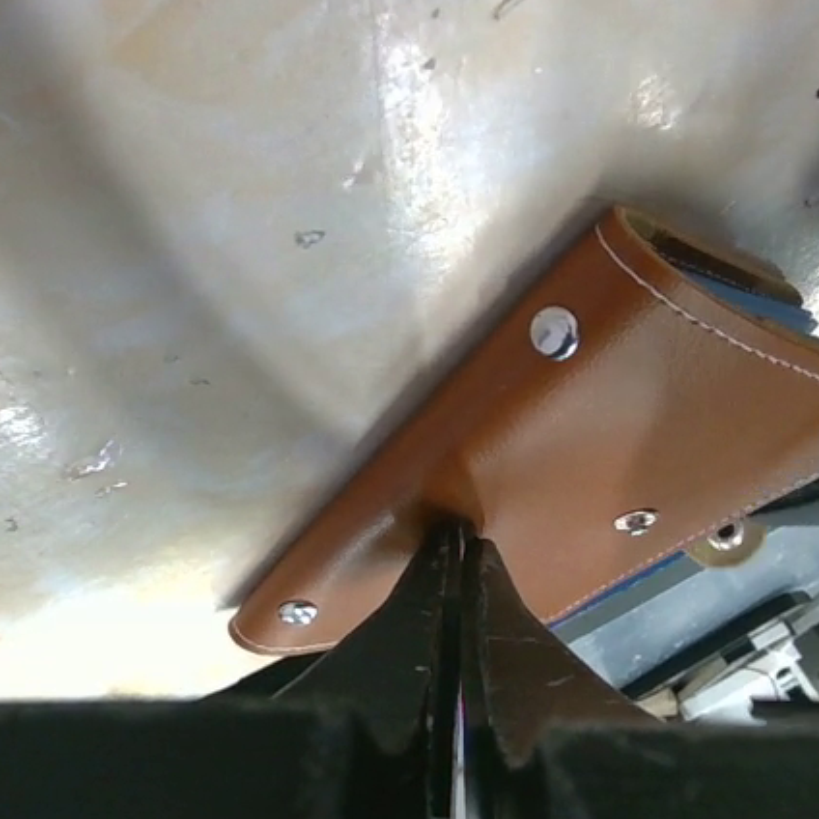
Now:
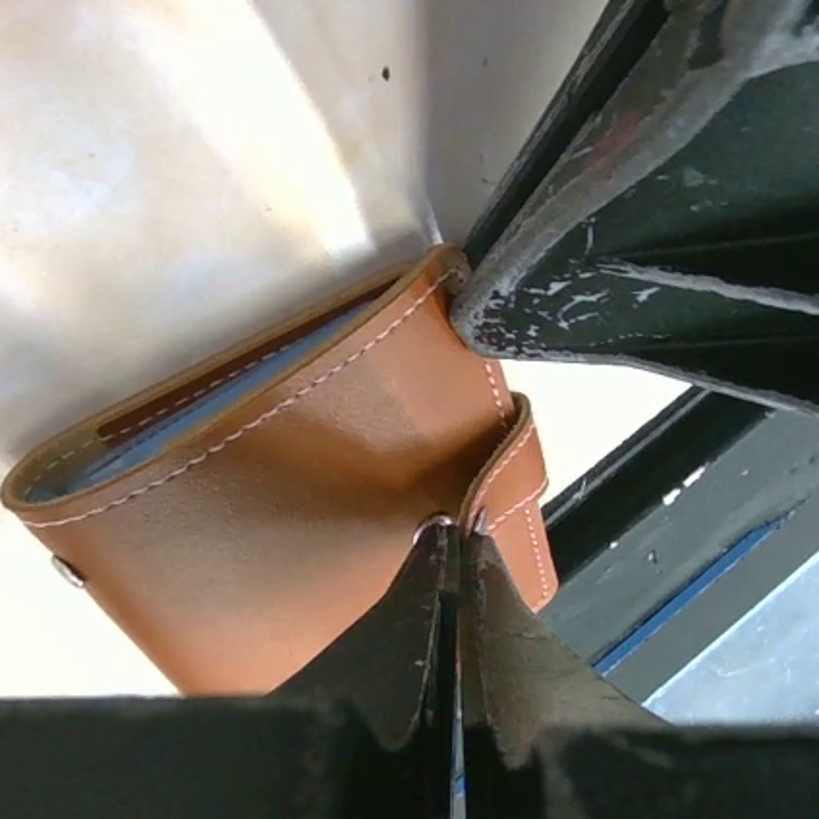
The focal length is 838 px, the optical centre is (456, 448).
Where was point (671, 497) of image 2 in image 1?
hidden
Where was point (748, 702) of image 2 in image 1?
[643, 636]
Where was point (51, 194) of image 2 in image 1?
[514, 149]
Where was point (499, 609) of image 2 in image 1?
on the gripper
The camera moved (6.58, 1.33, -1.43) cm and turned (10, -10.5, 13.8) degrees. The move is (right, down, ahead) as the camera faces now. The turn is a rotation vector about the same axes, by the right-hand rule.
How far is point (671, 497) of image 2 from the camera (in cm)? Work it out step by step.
In image 1: hidden, so can't triangulate
Depth ≈ 24.5 cm
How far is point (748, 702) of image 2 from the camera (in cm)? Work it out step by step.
In image 1: (643, 636)
Lens distortion: small
Without the rotation = (643, 636) rotated by (-10, 10.5, -13.8) degrees = (892, 738)
Disparity in x = 892 - 748 = 144 px
Pixels from centre = 892 - 456 = 436 px
Depth = (focal length * move right - pixels from centre * move ahead) / disparity = (838 * 6.58 - 436 * (-1.43)) / 144 = (5514.04 - (-623.48)) / 144 = 6137.52 / 144 = 42.6 cm
